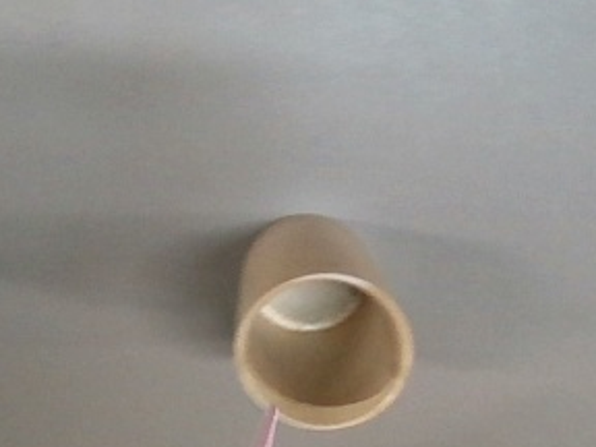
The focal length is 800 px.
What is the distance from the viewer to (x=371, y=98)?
0.467 m

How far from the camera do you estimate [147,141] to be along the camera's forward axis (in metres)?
0.468

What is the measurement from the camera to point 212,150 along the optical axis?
18.52 inches

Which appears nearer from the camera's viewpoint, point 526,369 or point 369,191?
point 369,191

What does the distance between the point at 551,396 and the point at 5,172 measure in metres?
0.367

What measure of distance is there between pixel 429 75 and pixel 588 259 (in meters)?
0.152

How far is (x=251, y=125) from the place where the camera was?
0.468 meters

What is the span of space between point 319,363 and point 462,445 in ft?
0.465

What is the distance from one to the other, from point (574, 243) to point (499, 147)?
0.253ft

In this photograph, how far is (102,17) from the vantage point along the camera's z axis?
0.451m

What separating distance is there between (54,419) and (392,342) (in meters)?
0.239

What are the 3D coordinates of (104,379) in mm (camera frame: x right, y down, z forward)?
(-122, 98, 501)

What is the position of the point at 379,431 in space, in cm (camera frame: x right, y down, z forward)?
(5.3, 13.5, 51.7)

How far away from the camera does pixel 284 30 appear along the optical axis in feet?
1.497

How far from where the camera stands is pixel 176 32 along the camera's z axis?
454 millimetres

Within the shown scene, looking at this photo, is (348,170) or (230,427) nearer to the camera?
(348,170)

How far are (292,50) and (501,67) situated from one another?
121 millimetres

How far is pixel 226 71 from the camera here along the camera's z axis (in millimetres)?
460

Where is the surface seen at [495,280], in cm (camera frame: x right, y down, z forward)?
(12.2, 3.5, 49.6)

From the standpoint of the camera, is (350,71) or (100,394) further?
(100,394)

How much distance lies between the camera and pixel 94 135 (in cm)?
46.6
